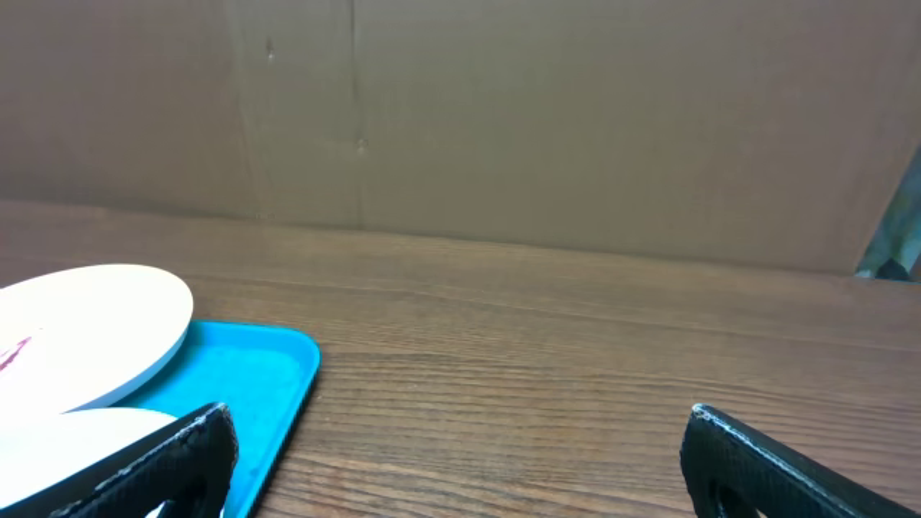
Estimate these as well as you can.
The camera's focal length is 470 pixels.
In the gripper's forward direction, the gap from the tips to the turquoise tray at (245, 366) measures 0.233 meters.
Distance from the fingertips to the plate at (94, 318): 0.433 meters.
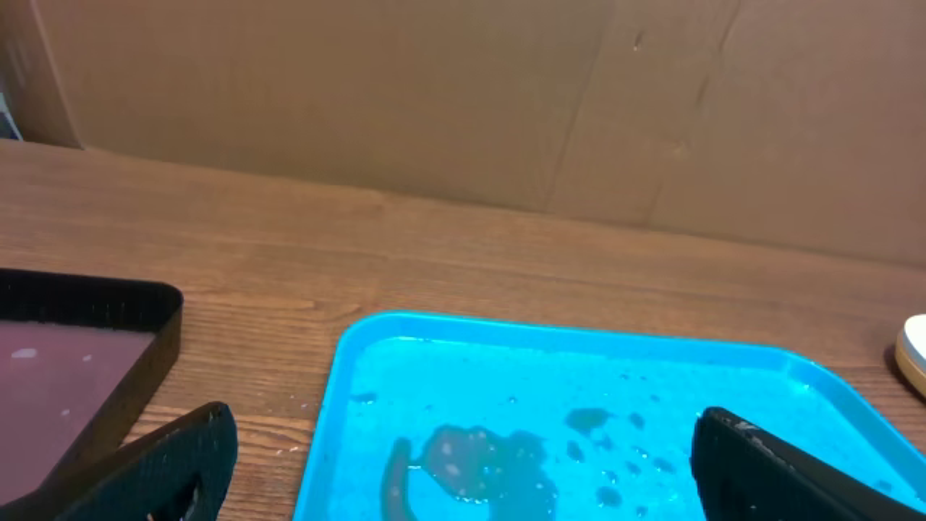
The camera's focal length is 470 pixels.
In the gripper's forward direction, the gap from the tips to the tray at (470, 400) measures 0.176 meters.
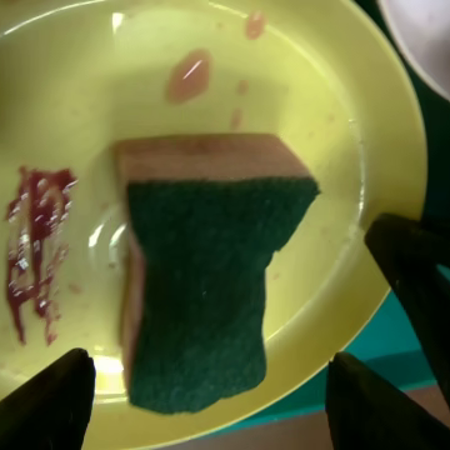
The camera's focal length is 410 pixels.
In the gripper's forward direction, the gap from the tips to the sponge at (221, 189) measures 0.028 meters.
